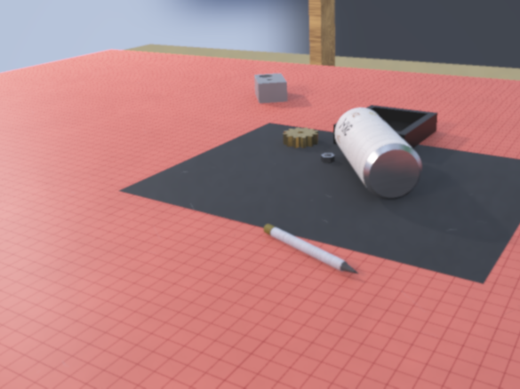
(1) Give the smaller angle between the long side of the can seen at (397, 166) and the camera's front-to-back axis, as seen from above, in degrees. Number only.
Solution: 4
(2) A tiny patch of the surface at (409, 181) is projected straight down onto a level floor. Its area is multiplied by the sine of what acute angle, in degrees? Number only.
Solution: 1
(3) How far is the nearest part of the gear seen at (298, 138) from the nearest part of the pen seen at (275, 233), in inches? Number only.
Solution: 8.3
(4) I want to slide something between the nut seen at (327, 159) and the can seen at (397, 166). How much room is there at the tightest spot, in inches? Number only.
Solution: 0.4
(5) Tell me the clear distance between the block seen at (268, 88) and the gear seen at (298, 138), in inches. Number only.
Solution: 7.1
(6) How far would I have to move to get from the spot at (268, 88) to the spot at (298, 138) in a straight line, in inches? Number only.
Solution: 8.5
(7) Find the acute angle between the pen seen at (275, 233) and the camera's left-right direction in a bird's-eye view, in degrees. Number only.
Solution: 51
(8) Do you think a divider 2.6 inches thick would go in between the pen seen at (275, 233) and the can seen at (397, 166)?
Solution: Yes.
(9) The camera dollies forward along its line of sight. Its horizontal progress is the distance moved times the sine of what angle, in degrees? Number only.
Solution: 67
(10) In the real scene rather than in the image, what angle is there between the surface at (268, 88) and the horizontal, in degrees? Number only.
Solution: 89
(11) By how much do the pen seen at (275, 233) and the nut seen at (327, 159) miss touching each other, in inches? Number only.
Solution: 6.6
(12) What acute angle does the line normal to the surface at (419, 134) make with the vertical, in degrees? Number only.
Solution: 90
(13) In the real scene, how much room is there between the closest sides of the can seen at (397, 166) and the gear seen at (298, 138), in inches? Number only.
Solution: 1.7
